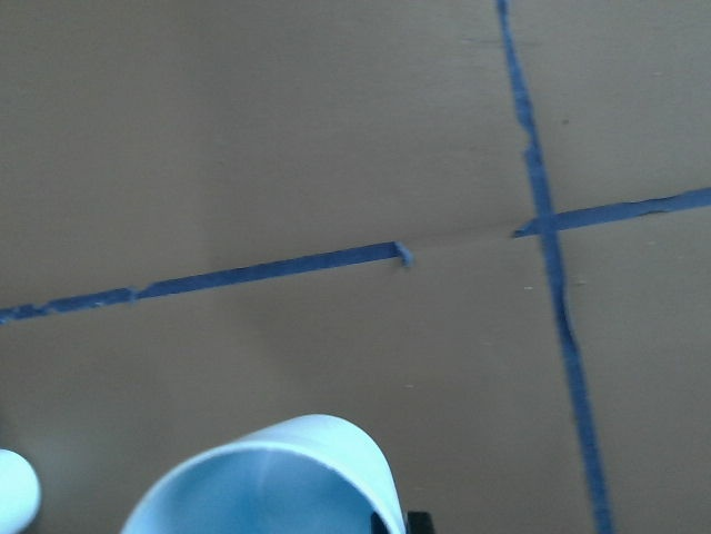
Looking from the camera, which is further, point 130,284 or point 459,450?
point 130,284

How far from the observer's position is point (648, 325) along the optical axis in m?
0.286

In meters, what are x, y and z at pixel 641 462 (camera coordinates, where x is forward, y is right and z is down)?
(0.284, 0.158, 0.109)

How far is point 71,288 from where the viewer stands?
1.148ft

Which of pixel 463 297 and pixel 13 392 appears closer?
pixel 463 297

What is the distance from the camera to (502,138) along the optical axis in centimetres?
30.4

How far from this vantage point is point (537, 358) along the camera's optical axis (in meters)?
0.296

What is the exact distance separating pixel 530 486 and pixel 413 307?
0.397 ft

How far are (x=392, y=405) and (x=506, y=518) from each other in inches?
3.54

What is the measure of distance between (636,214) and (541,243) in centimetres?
5.4

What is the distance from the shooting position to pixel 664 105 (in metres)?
0.290

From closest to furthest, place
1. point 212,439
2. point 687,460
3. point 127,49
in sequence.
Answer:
point 687,460
point 212,439
point 127,49

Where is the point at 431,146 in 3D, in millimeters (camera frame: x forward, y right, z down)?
(311, 45, -72)

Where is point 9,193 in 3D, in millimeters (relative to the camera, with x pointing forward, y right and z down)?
(362, -245, -51)

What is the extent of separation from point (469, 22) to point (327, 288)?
0.183m

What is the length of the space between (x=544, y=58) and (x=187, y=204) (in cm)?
23.9

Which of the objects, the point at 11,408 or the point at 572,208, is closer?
the point at 572,208

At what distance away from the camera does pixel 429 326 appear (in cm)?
30.7

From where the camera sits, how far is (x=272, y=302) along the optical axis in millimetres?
325

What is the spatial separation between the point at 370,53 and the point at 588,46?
12.8cm

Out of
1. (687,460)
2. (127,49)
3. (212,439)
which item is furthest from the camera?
(127,49)

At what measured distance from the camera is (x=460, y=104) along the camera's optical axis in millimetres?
309

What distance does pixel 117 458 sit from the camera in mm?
339
